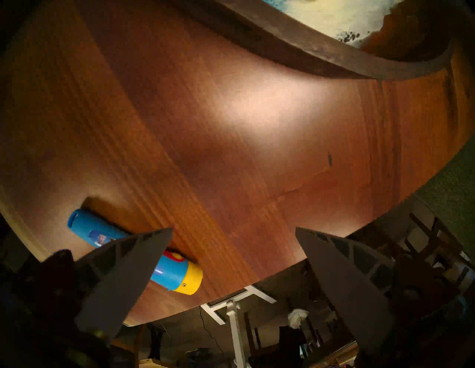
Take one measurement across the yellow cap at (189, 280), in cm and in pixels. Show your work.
Real size ≈ 3.3 cm
Endpoints: (184, 293), (197, 265)
Apparent size = √((197 - 184)² + (293 - 265)²) = 31 px
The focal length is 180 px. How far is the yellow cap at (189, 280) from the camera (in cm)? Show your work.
Distance = focal length · real size / apparent size = 180 · 3.3 / 31 = 19.2 cm
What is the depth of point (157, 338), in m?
1.565
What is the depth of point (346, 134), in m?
0.177
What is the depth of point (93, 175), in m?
0.158
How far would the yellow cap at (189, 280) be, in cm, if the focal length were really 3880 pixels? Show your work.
Distance = focal length · real size / apparent size = 3880 · 3.3 / 31 = 413.0 cm
